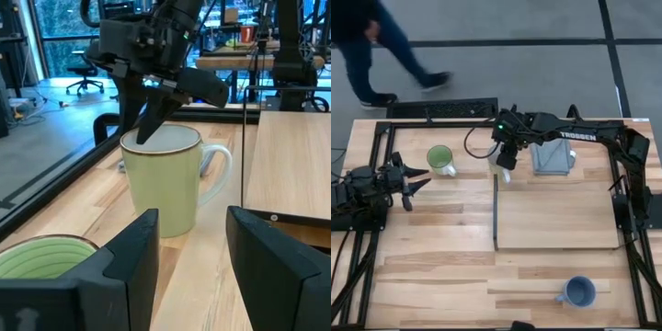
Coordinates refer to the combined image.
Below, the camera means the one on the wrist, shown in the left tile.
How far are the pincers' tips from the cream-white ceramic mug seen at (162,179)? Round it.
Something like 8 in.
